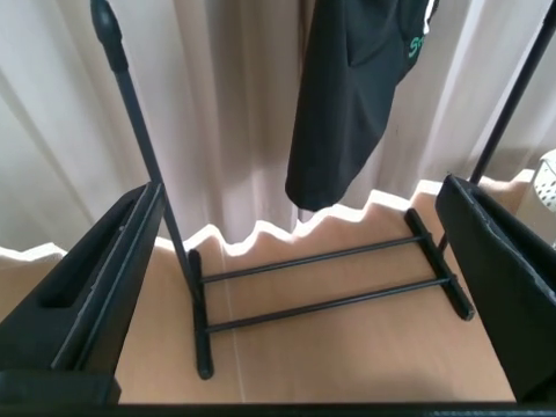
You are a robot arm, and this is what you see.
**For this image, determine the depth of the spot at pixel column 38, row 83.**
78.7 centimetres

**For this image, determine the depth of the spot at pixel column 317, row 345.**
106.5 centimetres

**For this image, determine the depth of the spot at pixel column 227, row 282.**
120.6 centimetres

